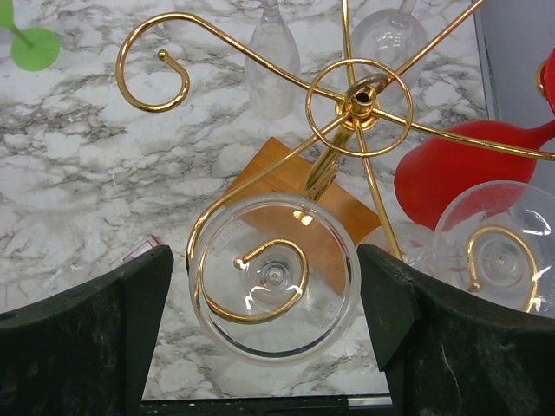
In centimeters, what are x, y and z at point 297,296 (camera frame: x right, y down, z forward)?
(0.8, 3.7, 14.5)

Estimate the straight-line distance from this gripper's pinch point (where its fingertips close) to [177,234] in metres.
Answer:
0.363

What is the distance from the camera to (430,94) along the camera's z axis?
1.736 ft

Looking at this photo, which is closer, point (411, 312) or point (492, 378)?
point (492, 378)

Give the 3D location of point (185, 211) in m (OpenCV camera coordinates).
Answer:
(-0.135, 0.002, 0.491)

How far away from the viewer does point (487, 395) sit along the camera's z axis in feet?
0.210

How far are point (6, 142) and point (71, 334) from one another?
57.4cm

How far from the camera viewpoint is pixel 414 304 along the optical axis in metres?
0.090

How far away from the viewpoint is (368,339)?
0.464 meters

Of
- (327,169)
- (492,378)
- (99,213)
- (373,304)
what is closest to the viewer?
(492,378)

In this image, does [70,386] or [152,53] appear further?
[152,53]

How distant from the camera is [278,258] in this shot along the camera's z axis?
14.6cm

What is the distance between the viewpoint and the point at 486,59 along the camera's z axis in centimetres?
54.5

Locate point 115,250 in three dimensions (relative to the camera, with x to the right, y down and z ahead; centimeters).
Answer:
(-23.1, 5.8, 47.9)

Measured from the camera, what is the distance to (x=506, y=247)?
147 mm

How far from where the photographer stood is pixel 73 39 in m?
0.536

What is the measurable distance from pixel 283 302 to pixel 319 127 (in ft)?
1.344

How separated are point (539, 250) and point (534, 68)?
1.603 ft

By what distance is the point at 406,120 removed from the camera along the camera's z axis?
0.181m

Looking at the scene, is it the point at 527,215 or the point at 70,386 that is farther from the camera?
the point at 527,215

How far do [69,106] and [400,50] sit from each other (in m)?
0.485

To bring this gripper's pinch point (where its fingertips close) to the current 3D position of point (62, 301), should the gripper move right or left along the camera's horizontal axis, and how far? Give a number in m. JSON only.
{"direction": "left", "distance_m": 0.049}

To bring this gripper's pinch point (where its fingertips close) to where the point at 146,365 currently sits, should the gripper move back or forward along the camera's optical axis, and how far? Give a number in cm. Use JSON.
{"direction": "back", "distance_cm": 2.9}

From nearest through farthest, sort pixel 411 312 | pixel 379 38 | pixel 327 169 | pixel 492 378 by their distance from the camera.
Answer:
pixel 492 378 → pixel 411 312 → pixel 327 169 → pixel 379 38

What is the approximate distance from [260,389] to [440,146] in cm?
37.6

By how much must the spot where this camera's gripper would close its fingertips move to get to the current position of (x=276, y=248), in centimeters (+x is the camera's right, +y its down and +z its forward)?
(0.6, -0.2, -0.4)
